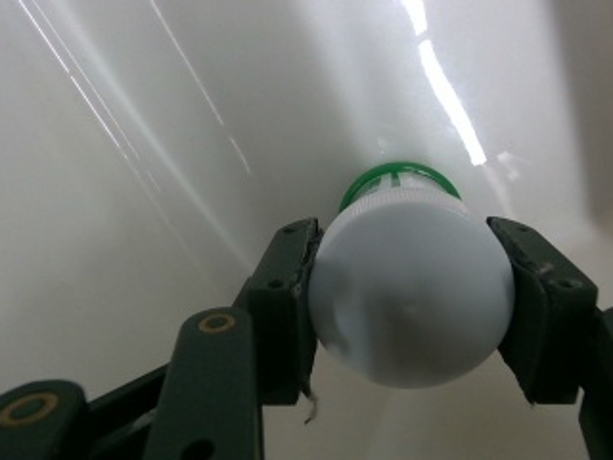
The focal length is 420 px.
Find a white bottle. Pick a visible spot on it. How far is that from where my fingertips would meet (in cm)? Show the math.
Where the fingertips would meet: at (401, 253), depth ≈ 11.2 cm
White bottle: at (414, 296), depth ≈ 8.1 cm
Ahead = object depth - fingertip depth = 8.1 - 11.2 = -3.1 cm
Right of the fingertips ≈ 0.0 cm
Down from the fingertips ≈ 0.6 cm
Distance = √(ahead² + right² + down²) = √((-3.1)² + 0.0² + 0.6²) = 3.2 cm
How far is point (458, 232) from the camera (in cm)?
7.9
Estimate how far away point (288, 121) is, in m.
0.123
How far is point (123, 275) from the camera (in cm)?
12.2
